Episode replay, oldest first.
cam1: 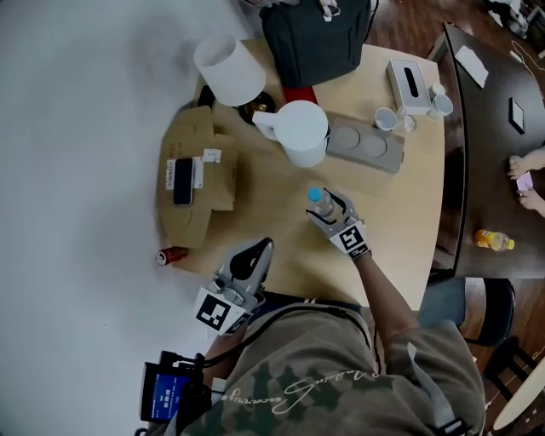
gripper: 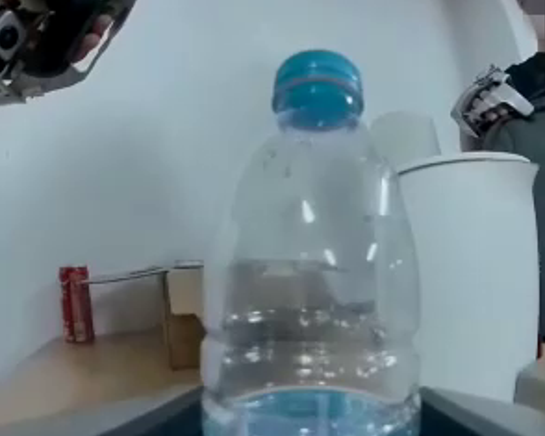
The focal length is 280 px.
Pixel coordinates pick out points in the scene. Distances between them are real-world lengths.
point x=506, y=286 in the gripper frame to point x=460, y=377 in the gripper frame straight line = 7.6 cm
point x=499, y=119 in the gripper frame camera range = 39.7 cm
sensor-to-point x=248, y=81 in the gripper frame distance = 70.2 cm
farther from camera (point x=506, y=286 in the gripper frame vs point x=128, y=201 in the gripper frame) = point x=128, y=201 in the gripper frame
